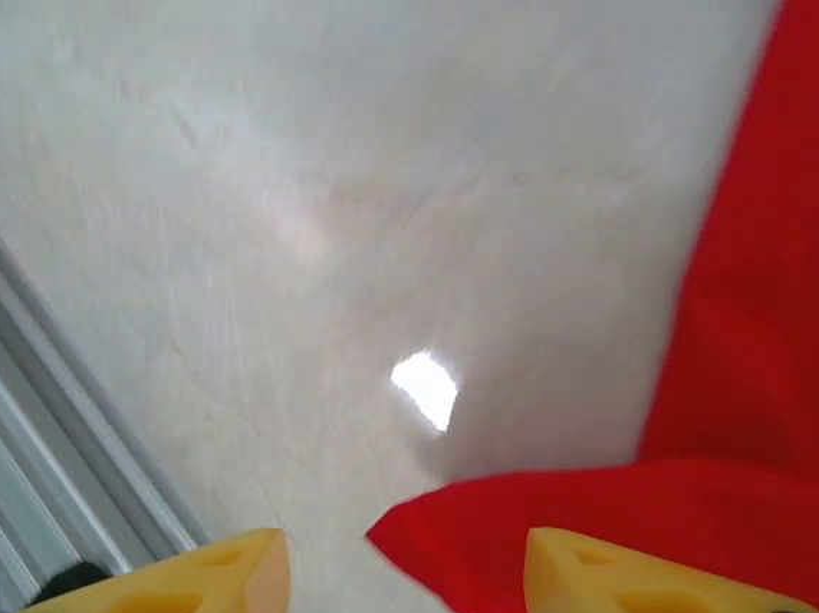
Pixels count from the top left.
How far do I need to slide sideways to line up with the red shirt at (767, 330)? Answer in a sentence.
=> Lining my fingers up with the red shirt at (767, 330) takes a sideways move of 0.066 m to the right.
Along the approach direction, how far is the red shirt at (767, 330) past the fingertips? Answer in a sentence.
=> The red shirt at (767, 330) lies ahead of the gripper tips, along the gripper axis, by 0.025 m.
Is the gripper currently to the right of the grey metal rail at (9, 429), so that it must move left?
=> Yes.
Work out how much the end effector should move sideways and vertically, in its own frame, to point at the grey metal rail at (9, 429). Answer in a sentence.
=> To line the gripper up with the grey metal rail at (9, 429) in its own frame, it should move 0.138 m to the left and 0.040 m down.
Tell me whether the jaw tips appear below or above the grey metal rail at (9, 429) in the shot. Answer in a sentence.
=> The jaw tips appear below the grey metal rail at (9, 429) in the shot.
